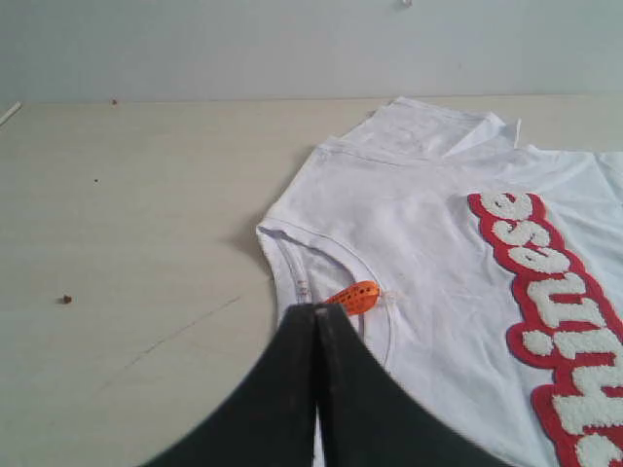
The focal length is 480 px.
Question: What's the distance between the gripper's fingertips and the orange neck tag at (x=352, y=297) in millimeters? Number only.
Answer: 216

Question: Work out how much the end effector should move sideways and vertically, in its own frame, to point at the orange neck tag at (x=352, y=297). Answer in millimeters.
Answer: right: 28 / down: 100

